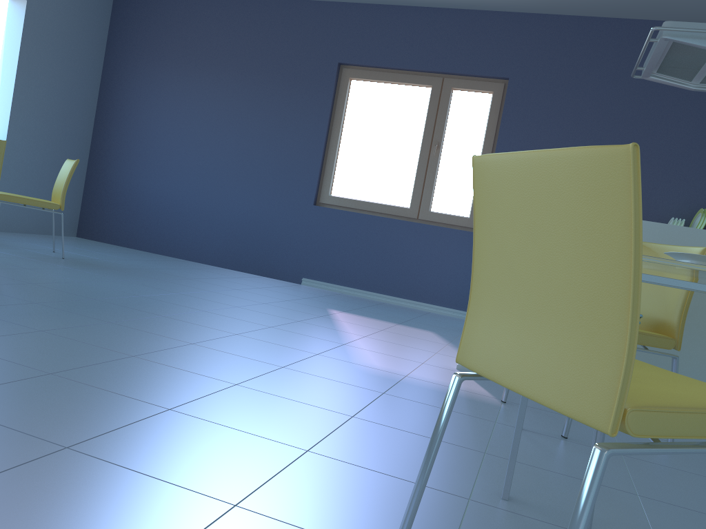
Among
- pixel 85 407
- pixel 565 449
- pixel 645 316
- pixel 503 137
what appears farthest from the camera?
pixel 503 137

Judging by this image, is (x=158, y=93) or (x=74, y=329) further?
(x=158, y=93)

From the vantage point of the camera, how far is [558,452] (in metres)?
1.81

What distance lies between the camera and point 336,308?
4.23 metres

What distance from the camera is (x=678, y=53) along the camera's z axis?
2768 mm

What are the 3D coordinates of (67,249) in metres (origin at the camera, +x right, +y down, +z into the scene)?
(-2.30, -0.13, 4.93)

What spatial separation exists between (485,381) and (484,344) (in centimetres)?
170

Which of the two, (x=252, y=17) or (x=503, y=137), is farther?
(x=252, y=17)

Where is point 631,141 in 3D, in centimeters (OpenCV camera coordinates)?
(210, -93, 462)

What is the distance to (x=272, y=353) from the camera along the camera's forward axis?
8.05 feet

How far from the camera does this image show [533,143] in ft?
15.9

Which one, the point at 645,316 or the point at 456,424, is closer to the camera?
the point at 456,424

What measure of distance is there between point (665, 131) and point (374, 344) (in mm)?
3015

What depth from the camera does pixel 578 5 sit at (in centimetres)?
457

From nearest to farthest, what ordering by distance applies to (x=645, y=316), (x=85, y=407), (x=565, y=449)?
(x=85, y=407)
(x=565, y=449)
(x=645, y=316)

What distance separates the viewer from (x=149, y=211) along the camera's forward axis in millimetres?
5921

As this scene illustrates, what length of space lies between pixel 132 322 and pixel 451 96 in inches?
137

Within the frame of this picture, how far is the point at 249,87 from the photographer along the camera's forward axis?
221 inches

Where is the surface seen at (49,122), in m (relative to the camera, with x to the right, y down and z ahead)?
(-2.78, -1.31, 5.61)

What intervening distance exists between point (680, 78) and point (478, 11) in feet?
7.59

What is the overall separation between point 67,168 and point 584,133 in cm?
386

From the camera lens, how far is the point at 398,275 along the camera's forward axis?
5165mm

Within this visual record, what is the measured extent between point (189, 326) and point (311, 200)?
2867 mm
